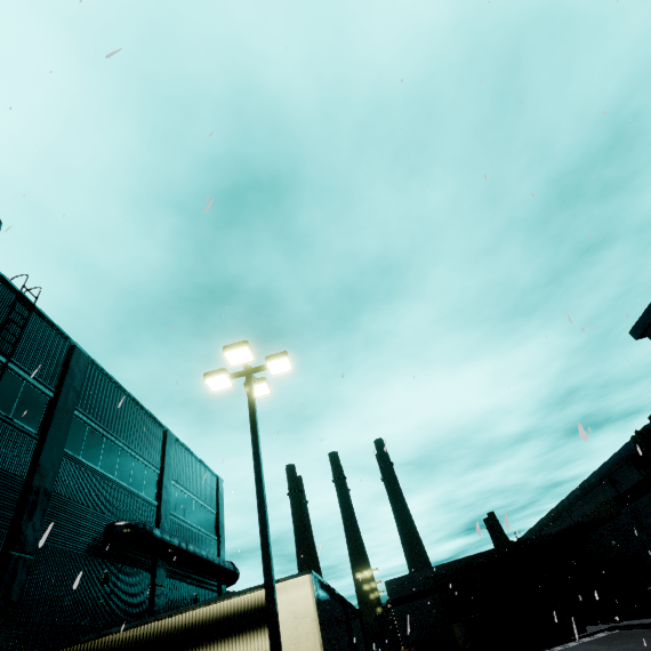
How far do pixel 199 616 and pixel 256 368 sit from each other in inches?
235

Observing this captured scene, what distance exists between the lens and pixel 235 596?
28.4 feet

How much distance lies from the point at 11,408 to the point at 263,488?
9.31 meters

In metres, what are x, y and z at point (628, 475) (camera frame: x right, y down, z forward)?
(25.80, 12.82, 31.06)

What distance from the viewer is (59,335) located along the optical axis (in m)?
14.5

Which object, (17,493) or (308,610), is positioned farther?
(17,493)

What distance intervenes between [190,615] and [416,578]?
61.7 m

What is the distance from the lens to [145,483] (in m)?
18.0

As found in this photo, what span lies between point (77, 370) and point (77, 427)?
2231 mm

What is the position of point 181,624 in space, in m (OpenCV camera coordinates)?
(-3.35, 6.97, 8.57)

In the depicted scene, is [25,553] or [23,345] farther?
[23,345]

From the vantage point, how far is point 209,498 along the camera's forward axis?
24.9m

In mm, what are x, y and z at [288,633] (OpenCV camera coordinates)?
(-798, 6699, 7992)

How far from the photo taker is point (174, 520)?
19.5 metres

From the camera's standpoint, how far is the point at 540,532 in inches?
1964

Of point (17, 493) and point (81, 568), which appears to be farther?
point (81, 568)

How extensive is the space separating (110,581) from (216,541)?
11.4 m

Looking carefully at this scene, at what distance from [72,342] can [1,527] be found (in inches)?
272

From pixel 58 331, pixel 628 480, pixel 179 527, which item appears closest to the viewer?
pixel 58 331

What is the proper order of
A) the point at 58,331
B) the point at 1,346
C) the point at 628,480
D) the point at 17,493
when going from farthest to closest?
the point at 628,480
the point at 58,331
the point at 1,346
the point at 17,493

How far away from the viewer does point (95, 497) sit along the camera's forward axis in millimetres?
14157

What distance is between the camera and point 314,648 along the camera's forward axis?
7.77 m

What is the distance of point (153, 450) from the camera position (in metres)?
19.3
